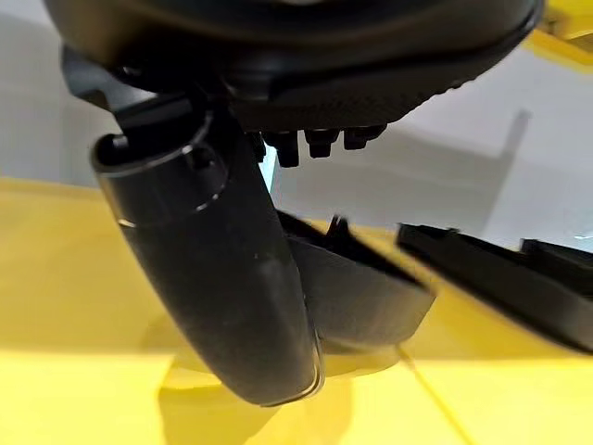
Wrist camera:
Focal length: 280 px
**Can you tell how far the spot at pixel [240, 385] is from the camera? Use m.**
It's 0.078 metres away.

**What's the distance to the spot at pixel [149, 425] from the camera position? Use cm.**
The camera is 9.4 centimetres from the spot at pixel [149, 425].

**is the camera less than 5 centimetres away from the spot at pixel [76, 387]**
no

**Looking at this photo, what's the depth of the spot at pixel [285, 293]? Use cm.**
Estimated at 7.0 centimetres.

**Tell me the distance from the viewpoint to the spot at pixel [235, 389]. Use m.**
Roughly 0.081 metres from the viewpoint.

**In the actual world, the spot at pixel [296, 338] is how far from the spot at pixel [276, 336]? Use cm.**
Straight line: 0.7 centimetres.

